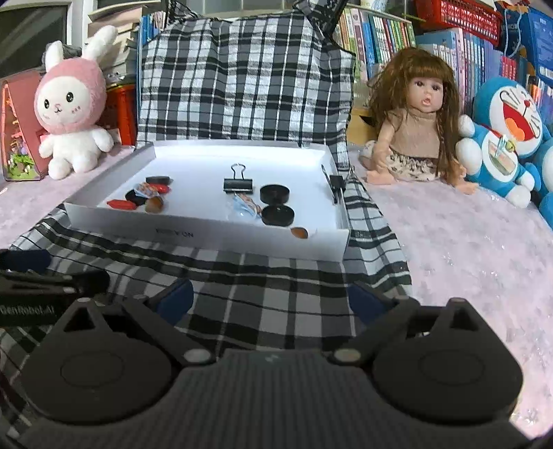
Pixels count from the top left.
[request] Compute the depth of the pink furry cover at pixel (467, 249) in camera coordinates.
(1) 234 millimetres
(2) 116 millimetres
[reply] (1)
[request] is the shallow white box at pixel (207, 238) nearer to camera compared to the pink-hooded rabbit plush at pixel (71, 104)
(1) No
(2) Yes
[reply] (2)
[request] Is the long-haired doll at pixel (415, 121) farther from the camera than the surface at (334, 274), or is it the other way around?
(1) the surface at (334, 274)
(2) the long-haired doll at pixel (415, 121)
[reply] (2)
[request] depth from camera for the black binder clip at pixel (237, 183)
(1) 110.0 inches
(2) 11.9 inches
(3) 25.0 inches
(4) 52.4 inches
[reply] (2)
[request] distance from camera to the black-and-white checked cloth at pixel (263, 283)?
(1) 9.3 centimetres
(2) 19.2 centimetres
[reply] (2)
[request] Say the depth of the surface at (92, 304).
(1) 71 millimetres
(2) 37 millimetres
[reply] (1)
